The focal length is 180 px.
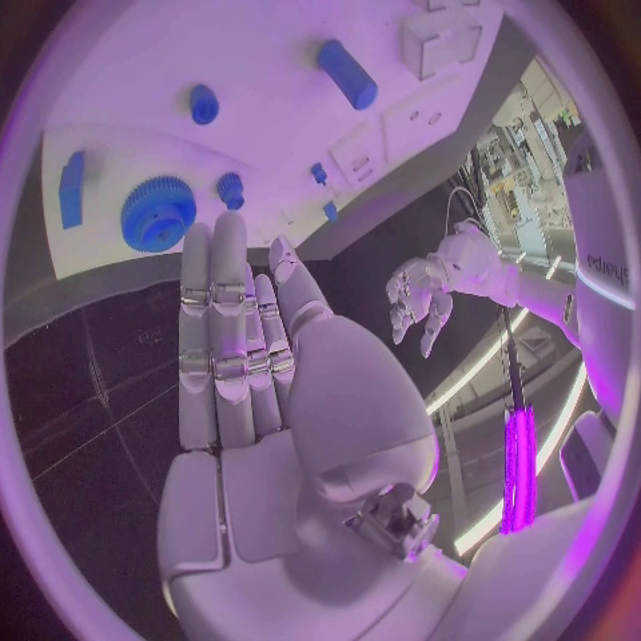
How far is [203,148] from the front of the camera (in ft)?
0.277

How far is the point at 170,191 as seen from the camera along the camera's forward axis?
8.4 cm

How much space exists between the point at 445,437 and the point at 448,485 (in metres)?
0.609

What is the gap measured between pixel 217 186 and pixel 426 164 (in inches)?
17.01

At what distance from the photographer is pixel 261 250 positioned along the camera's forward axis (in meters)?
0.308

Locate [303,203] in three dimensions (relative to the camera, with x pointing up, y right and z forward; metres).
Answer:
(0.135, -0.016, 0.240)

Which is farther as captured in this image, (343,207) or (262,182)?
(343,207)

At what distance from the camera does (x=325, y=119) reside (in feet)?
0.377

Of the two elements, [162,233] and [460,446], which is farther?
[460,446]

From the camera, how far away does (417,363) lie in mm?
1186

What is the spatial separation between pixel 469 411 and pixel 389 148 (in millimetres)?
3845

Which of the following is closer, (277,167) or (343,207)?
(277,167)

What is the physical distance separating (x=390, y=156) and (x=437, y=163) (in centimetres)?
25.4

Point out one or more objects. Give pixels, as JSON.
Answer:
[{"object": "blue gear", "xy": [159, 215]}]

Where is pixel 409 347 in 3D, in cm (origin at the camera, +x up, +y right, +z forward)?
(-15.8, 66.8, 116.7)

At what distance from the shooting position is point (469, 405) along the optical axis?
2499 mm

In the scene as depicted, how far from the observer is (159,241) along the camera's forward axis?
9.7cm

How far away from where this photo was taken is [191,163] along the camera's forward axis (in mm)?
88
